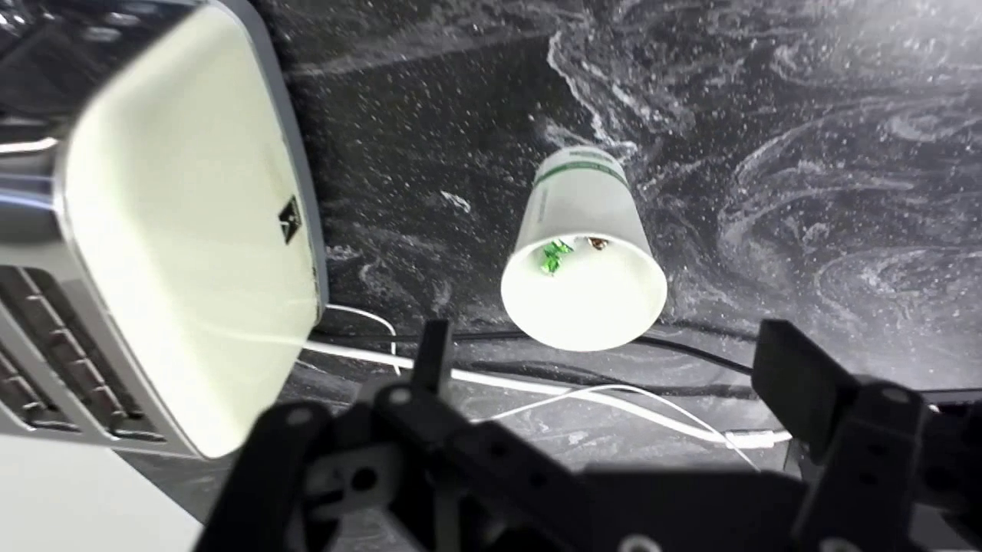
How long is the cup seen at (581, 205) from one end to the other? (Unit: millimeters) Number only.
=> 120
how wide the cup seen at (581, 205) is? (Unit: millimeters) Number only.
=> 85
